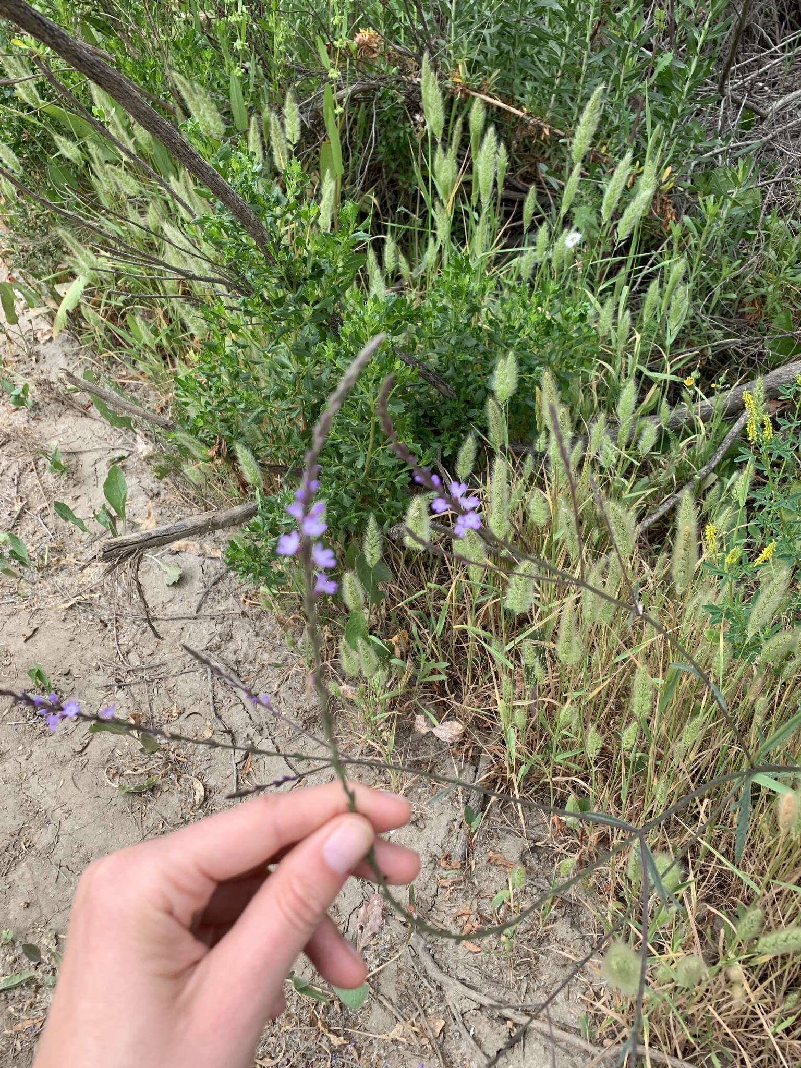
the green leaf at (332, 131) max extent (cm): 11.6
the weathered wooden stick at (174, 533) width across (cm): 1.8
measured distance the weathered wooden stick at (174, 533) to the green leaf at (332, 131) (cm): 52.8
